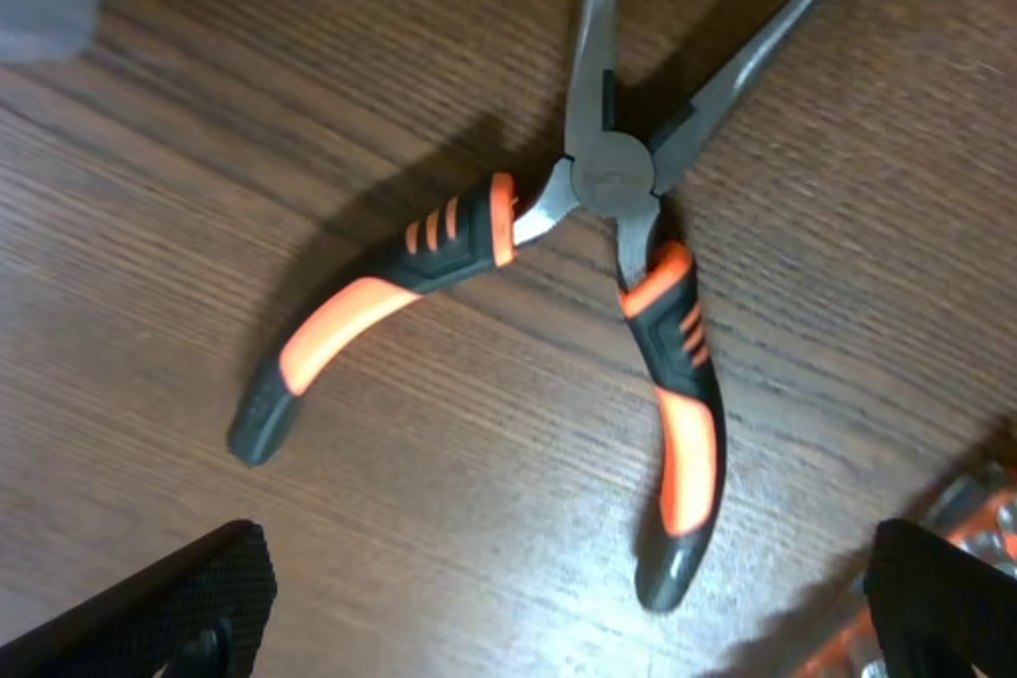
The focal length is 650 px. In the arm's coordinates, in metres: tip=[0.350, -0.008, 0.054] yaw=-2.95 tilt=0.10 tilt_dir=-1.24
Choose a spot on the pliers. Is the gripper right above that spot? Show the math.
Pliers: pixel (617, 172)
Spot straight below the gripper: (565, 376)
Error right in the image ≈ 0.011 m
Error up in the image ≈ 0.050 m
Image right, in the arm's axes = (cos(yaw), sin(yaw)) = (cos(-2.95), sin(-2.95)) = (-0.982, -0.190)
Image up, in the arm's axes = (-sin(yaw), cos(yaw)) = (0.190, -0.982)
Move = error right · image right + error up · image up = 0.011 · (-0.982, -0.190) + 0.050 · (0.190, -0.982) = (-0.001, -0.051) m
Target = tip + move = (0.350, -0.008) + (-0.001, -0.051) = (0.349, -0.059) m
Distance to move = √((-0.001)² + (-0.051)²) = 0.051 m
Lined up (within 0.02 m)? 0.051 ≥ 0.02, so no
